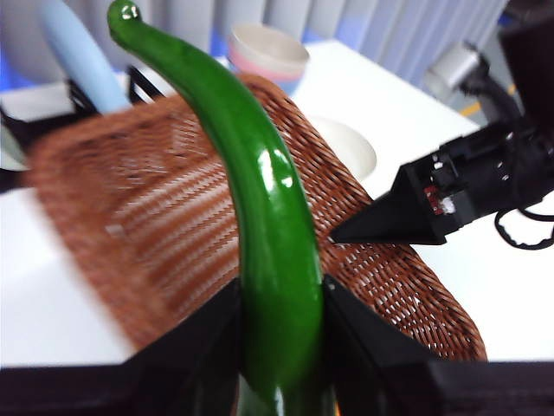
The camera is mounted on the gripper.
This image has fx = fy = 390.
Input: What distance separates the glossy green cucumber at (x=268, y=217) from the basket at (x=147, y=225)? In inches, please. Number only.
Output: 8.7
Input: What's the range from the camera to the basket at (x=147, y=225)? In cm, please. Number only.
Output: 30.2
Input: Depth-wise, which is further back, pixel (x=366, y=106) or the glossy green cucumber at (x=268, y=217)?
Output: pixel (x=366, y=106)
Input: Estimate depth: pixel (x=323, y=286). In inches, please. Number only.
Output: 4.6
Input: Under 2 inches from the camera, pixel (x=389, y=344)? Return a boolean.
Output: false
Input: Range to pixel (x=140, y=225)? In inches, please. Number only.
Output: 11.8
